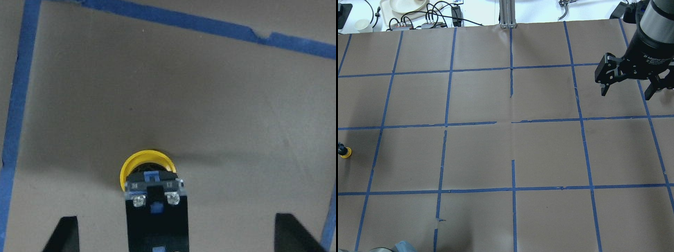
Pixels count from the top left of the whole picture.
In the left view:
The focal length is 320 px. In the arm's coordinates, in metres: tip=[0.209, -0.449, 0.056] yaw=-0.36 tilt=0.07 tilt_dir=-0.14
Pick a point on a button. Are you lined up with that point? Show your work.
Button: at (154, 216)
Where the gripper would land: (174, 221)
Error right in the picture ≈ -0.011 m
Error up in the picture ≈ 0.006 m
Picture right, in the arm's axes = (cos(yaw), sin(yaw)) = (cos(-0.36), sin(-0.36)) = (0.936, -0.352)
Picture up, in the arm's axes = (-sin(yaw), cos(yaw)) = (0.352, 0.936)
Move = error right * picture right + error up * picture up = -0.011 * (0.936, -0.352) + 0.006 * (0.352, 0.936) = (-0.008, 0.009) m
New position = tip + move = (0.209, -0.449) + (-0.008, 0.009) = (0.201, -0.440) m
Length of the move = sqrt((-0.008)^2 + 0.009^2) = 0.012 m
Lined up (within 0.02 m)? 0.012 < 0.02, so yes
